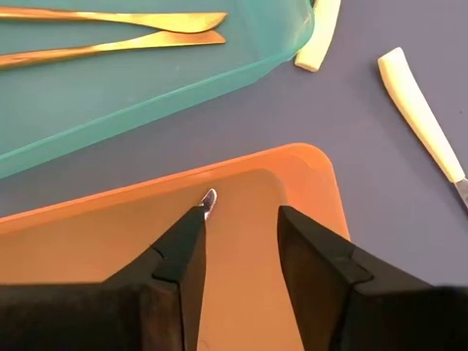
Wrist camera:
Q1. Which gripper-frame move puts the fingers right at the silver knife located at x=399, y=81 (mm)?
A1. 129 mm right / 39 mm up / 145 mm forward

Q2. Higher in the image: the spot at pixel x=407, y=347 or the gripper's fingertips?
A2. the gripper's fingertips

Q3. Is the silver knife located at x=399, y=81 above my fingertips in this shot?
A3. yes

